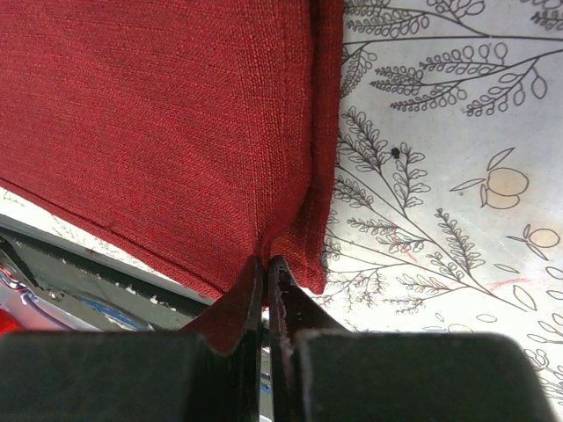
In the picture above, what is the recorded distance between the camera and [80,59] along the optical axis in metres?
0.146

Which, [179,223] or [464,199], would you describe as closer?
[464,199]

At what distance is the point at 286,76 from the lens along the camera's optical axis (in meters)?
0.105

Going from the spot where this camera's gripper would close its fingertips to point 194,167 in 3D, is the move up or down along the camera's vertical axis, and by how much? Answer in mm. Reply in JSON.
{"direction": "up", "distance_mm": 37}

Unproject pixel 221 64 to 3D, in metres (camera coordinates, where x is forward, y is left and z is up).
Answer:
(0.113, 0.018, 0.044)

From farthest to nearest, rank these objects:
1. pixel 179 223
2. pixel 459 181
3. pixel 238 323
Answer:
pixel 179 223 > pixel 459 181 > pixel 238 323

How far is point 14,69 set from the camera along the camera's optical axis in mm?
176

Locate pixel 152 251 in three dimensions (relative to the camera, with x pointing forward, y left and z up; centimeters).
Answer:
(21.7, 7.5, -2.4)

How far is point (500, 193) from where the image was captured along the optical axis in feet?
0.337

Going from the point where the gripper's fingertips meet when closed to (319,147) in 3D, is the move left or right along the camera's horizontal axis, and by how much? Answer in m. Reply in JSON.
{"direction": "right", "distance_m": 0.017}

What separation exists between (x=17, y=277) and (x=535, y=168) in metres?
0.509

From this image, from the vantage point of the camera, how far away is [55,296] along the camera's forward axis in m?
0.410

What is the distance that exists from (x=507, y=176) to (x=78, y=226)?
0.244 meters

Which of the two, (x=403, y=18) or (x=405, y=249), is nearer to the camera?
(x=403, y=18)

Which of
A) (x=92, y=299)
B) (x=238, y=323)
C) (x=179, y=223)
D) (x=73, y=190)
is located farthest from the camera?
(x=92, y=299)

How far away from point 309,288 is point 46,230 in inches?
9.69

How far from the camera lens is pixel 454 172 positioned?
10.5 cm

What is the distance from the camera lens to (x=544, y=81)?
0.082 m

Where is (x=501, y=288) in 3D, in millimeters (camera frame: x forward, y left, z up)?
(123, -70, -25)

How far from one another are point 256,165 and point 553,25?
0.085 meters

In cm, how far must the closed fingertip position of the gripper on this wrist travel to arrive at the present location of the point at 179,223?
5.6

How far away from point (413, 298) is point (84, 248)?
250mm

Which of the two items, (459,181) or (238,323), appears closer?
(238,323)

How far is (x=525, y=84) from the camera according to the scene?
8.5 centimetres

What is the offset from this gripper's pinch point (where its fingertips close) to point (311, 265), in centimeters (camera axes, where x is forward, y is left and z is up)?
(0.5, -1.8, -0.2)

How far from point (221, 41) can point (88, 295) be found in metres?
0.332

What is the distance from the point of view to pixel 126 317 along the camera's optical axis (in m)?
0.344
